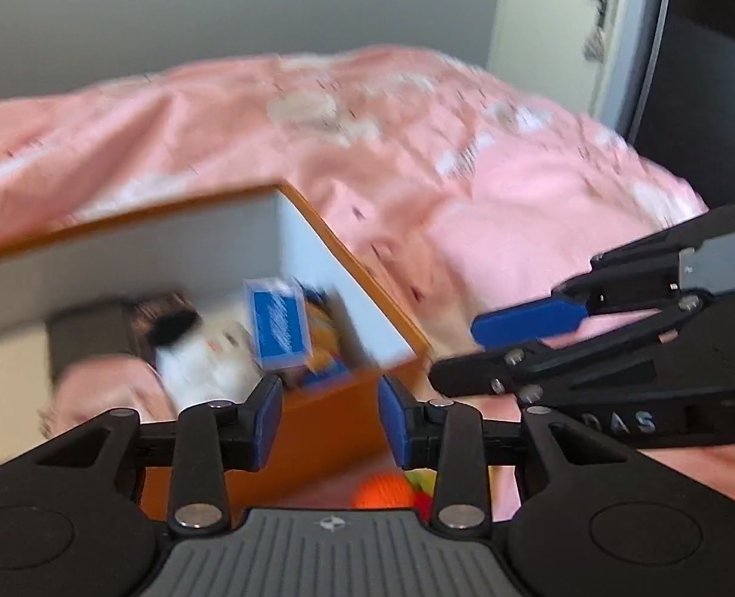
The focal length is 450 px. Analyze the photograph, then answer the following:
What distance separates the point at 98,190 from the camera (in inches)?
18.06

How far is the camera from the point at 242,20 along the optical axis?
1665mm

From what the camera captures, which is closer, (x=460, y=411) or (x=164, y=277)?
(x=460, y=411)

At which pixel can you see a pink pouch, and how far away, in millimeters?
(101, 385), 256 millimeters

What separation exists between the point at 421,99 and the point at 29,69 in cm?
166.9

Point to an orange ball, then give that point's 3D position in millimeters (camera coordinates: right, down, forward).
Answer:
(381, 492), at (11, 126, 272)

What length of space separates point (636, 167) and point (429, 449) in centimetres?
88.4

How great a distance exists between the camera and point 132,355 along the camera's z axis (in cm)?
30.8

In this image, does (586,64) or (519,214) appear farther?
(586,64)

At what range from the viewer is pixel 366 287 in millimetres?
292

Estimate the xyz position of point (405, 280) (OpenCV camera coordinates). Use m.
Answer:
(0.036, -0.017, 0.421)

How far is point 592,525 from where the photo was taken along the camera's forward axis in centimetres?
5.5

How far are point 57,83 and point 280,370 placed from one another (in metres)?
1.96

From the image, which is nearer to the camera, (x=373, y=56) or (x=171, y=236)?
(x=171, y=236)

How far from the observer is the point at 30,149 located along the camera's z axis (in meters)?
0.52

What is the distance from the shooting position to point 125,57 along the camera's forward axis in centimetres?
152.0

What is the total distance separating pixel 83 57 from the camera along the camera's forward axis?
4.660 feet

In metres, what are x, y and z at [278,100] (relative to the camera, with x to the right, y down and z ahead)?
(-0.135, -0.307, 0.638)

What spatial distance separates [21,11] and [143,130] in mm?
1613
